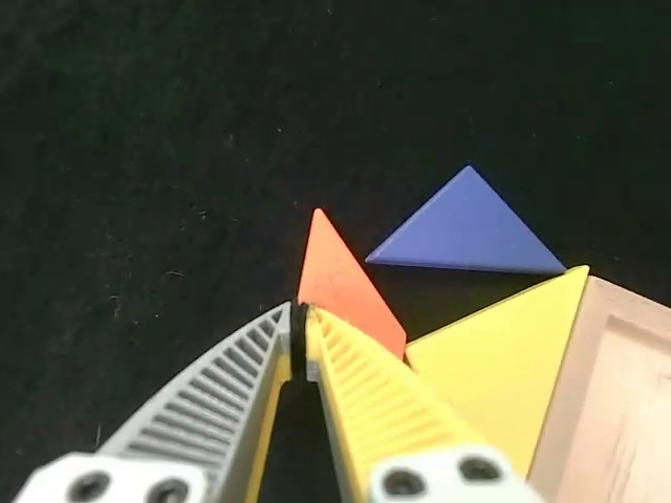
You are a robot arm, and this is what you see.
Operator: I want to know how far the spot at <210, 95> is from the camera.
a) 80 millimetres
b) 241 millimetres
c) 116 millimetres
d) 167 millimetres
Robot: d) 167 millimetres
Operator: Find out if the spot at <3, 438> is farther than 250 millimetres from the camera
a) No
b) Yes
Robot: a) No
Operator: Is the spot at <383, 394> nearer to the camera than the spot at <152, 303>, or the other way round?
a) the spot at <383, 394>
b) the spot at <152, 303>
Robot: a) the spot at <383, 394>
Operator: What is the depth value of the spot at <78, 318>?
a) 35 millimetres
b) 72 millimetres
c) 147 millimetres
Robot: c) 147 millimetres
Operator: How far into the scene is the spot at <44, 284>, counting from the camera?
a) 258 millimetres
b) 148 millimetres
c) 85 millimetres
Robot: b) 148 millimetres
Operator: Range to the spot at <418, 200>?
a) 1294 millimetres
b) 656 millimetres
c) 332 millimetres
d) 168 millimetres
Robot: d) 168 millimetres
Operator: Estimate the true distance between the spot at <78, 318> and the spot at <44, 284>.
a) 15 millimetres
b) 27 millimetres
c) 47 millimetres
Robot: a) 15 millimetres
